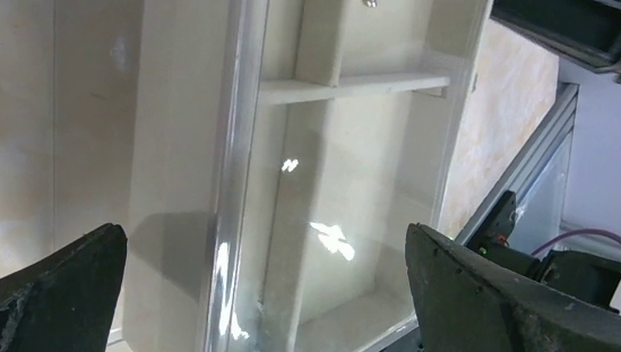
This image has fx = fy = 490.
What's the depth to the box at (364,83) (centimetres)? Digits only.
19.0
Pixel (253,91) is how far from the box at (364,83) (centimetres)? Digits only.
8.3
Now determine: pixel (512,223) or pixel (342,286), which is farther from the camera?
pixel (512,223)
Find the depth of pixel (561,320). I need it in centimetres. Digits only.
8.1
